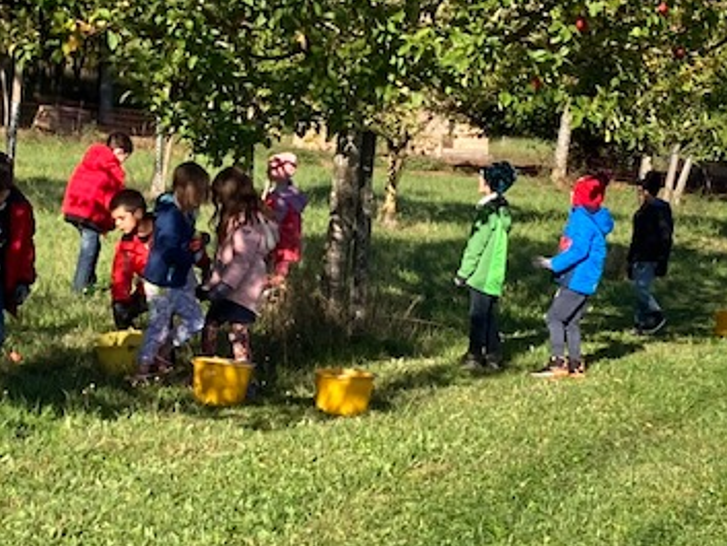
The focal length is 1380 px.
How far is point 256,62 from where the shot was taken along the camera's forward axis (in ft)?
28.5

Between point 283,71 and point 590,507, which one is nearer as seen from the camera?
point 590,507

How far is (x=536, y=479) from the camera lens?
7428 mm

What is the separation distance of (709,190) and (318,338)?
36.8 m

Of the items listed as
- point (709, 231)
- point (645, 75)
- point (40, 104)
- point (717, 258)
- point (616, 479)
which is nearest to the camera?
point (616, 479)

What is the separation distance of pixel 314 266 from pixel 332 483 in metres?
6.69

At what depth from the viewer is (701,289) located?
1906 cm

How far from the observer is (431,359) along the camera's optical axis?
11277 mm

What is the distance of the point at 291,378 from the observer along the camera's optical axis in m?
9.83

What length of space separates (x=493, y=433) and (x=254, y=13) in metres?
2.97

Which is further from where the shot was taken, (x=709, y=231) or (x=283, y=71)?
(x=709, y=231)

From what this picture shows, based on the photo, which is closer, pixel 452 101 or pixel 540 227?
pixel 452 101

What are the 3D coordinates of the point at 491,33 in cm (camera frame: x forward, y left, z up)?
(889, -82, 153)

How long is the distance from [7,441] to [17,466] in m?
0.42

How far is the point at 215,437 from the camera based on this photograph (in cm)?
777

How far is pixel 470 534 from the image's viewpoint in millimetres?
6310

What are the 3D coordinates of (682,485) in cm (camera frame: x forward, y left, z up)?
(750, -172, -114)

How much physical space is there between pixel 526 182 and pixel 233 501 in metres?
36.7

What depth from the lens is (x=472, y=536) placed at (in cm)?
629

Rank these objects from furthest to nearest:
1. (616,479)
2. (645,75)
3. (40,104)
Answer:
(40,104) > (645,75) > (616,479)

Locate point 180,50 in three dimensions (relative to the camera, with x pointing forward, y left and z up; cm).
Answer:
(815, 108, 131)

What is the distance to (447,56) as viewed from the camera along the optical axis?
8.26 m

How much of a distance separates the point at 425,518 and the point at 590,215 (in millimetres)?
5038
